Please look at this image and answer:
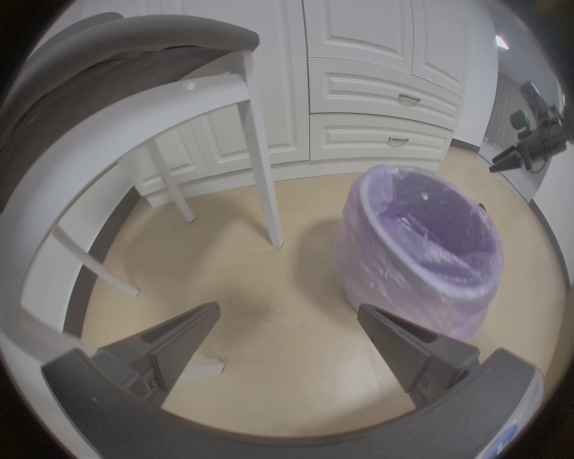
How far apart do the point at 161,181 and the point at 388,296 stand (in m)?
0.82

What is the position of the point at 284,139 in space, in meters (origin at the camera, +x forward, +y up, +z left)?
(0.507, 0.326, 0.007)

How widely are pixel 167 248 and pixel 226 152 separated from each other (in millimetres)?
408

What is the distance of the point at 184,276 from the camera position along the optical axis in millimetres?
390

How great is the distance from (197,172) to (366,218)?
636 mm

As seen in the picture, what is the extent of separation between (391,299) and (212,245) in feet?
1.54

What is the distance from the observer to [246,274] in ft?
1.26

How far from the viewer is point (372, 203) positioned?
0.21m

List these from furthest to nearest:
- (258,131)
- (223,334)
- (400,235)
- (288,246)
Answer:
(288,246), (223,334), (400,235), (258,131)

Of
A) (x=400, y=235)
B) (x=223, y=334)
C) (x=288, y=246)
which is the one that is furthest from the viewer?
(x=288, y=246)

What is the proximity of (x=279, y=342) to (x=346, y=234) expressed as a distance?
0.26m

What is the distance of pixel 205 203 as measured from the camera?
0.60 m

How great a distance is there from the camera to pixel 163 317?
31.2 centimetres

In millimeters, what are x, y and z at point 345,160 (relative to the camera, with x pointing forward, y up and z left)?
(598, 296, -248)

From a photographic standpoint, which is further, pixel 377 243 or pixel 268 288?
pixel 268 288

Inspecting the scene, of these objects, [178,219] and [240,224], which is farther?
[178,219]

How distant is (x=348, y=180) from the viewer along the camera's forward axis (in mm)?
615

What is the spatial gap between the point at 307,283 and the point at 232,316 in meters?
0.19

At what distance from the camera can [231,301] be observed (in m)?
0.34

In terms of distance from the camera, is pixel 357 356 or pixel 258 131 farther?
pixel 357 356

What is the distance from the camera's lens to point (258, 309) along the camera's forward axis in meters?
0.33

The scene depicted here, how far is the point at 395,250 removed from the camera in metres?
0.13

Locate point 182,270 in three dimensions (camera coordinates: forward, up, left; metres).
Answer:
(0.403, -0.120, 0.312)
